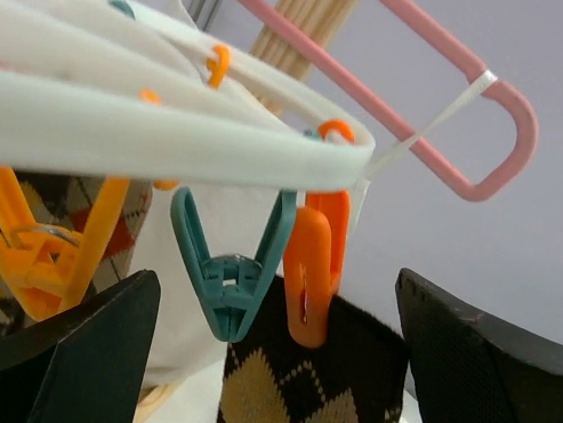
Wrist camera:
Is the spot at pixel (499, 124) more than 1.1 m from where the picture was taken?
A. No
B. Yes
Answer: A. No
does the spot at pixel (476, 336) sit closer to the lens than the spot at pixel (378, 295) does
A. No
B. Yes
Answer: B. Yes
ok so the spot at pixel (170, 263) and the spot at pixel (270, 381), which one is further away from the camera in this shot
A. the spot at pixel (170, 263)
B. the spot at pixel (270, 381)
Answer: A. the spot at pixel (170, 263)
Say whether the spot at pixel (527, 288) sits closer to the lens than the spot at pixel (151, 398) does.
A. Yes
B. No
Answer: B. No
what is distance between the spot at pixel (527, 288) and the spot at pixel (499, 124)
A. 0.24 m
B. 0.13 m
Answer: A. 0.24 m
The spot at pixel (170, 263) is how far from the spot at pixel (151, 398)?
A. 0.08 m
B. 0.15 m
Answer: B. 0.15 m
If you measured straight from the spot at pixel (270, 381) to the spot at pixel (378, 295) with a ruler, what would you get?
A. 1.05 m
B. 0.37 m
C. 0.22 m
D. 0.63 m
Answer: D. 0.63 m
